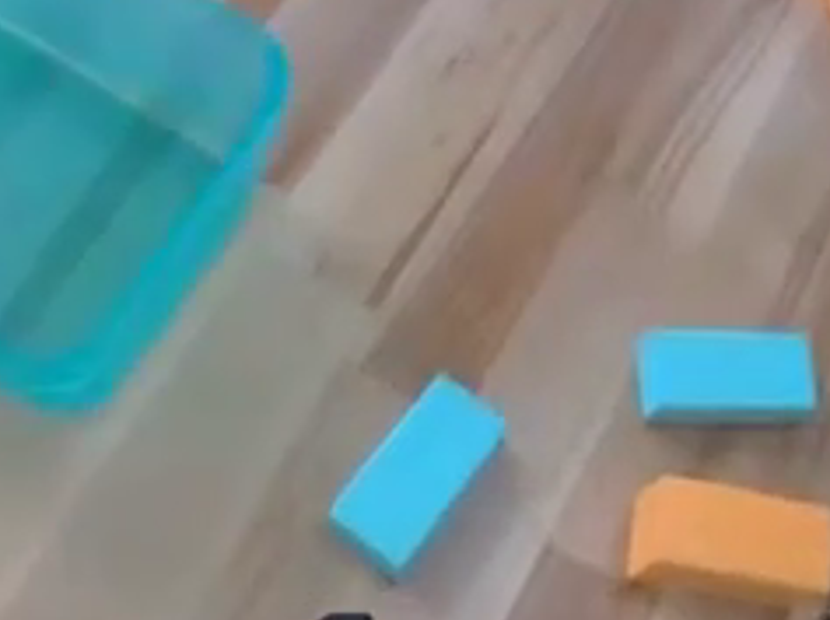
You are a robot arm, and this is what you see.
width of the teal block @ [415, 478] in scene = 3.0 cm
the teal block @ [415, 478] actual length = 6.2 cm
